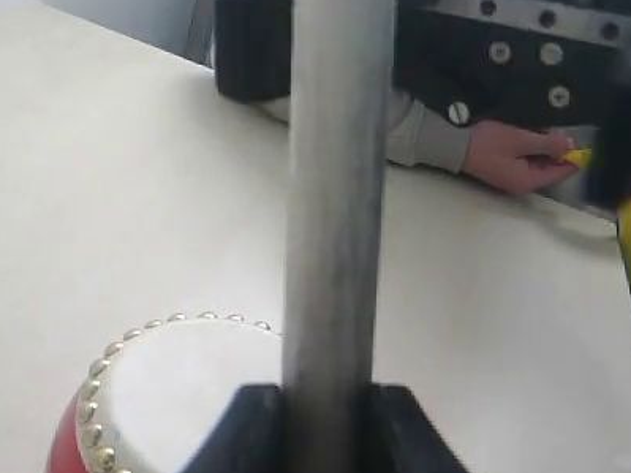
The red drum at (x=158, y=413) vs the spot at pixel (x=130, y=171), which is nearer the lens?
Closer: the red drum at (x=158, y=413)

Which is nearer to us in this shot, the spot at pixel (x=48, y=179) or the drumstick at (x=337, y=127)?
Should be the drumstick at (x=337, y=127).

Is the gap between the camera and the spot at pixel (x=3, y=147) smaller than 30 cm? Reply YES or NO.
NO.

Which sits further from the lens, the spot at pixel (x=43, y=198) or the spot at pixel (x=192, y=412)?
That would be the spot at pixel (x=43, y=198).

